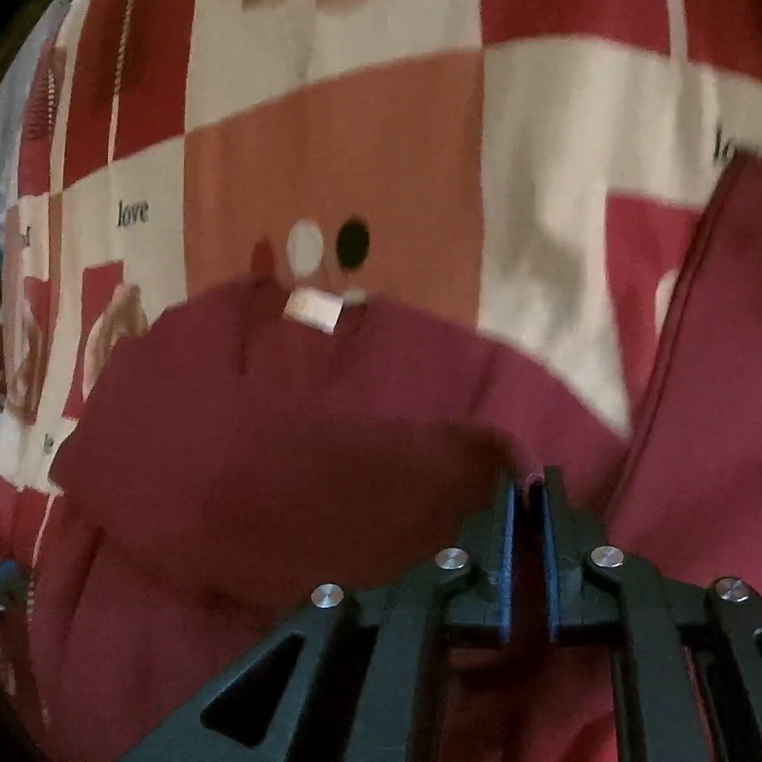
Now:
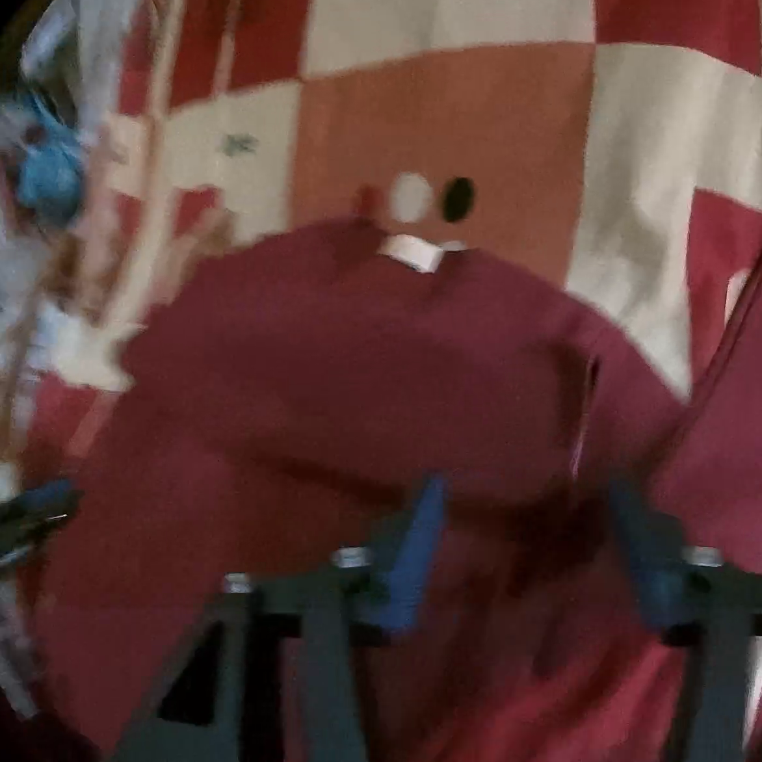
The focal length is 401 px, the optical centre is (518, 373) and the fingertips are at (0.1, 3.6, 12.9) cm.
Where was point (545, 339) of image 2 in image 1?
[462, 389]
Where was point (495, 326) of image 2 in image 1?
[406, 385]
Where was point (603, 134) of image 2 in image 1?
[500, 147]
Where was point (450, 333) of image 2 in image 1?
[361, 397]
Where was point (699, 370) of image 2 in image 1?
[636, 394]
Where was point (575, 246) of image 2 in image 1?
[483, 277]
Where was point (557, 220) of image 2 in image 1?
[461, 250]
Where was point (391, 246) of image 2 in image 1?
[292, 306]
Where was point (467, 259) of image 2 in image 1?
[370, 309]
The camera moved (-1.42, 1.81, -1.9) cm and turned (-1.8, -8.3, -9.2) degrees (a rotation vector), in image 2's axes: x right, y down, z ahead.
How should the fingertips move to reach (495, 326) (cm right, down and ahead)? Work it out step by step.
Same point in image 1: (406, 385)
Lens distortion: small
Corrected for the turn = (406, 385) rotated by (1.8, 8.3, 9.2) degrees = (467, 359)
Shift in y = 359 - 326 = 33 px
Pixels from centre = 359 - 373 = -14 px
Depth = (focal length * move down - pixels from centre * move ahead) / shift = (401 * 1.81 - (-14) * (-1.9)) / 33 = (725.81 - 26.6) / 33 = 699.21 / 33 = 21.2 cm
Right of the camera = (x - centre x) * depth / focal length = (495 - 518) * 21.2 / 401 = -1.2 cm
Down from the camera = (y - centre y) * depth / focal length = (326 - 373) * 21.2 / 401 = -2.5 cm
Offset = (right, down, depth) - fingertips = (-1.2, -2.5, 21.2) - (0.1, 3.6, 12.9) = (-1.3, -6.1, 8.3) cm
Between the fingers? no
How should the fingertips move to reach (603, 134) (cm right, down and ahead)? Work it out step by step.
Same point in image 1: (500, 147)
Lens distortion: too large to triangulate
Depth: about 22.5 cm
Right of the camera: about 5.6 cm
Down from the camera: about -15.7 cm
Offset = (right, down, depth) - fingertips = (5.6, -15.7, 22.5) - (0.1, 3.6, 12.9) = (5.5, -19.3, 9.6) cm
Between the fingers? no
